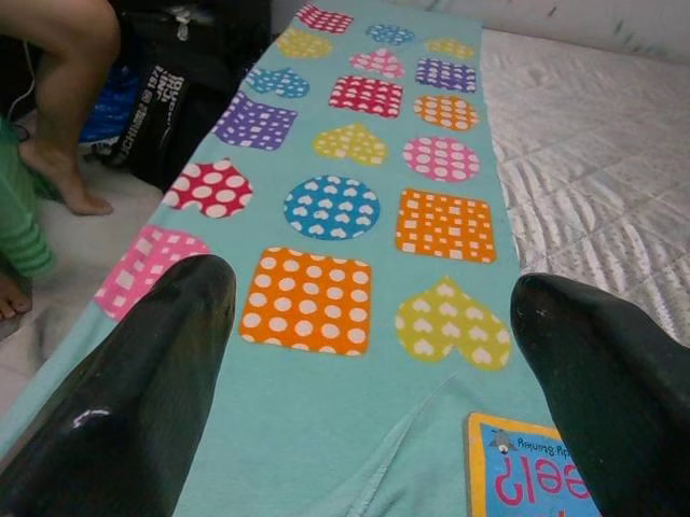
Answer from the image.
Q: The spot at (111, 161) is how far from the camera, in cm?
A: 117.9
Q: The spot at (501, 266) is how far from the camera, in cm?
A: 56.1
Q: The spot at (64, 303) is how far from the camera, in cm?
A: 91.4
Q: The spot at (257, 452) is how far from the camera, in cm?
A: 36.1
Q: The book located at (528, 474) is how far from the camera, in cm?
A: 37.0
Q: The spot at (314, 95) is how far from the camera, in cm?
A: 82.0
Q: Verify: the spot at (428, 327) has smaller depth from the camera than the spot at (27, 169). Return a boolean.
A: True
